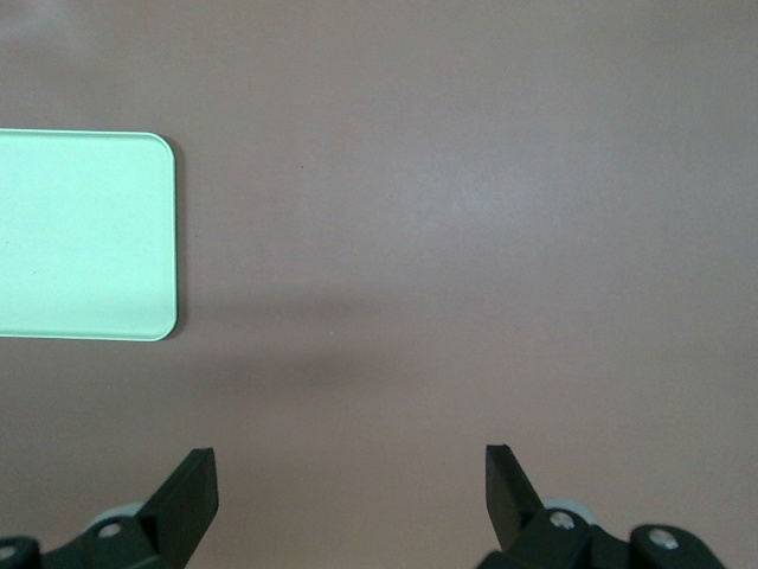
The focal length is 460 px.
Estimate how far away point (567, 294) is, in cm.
58.6
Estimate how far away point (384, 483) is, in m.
0.62
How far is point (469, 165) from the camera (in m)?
0.57
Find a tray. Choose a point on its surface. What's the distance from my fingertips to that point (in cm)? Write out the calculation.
Where the fingertips would meet: at (351, 453), depth ≈ 16.4 cm
Tray: at (88, 216), depth ≈ 58.8 cm
Ahead = object depth - fingertip depth = 58.8 - 16.4 = 42.4 cm
Right of the fingertips ≈ -36.9 cm
Down from the fingertips ≈ -15.0 cm
Total distance = √(ahead² + right² + down²) = √(42.4² + (-36.9)² + (-15.0)²) = 58.2 cm
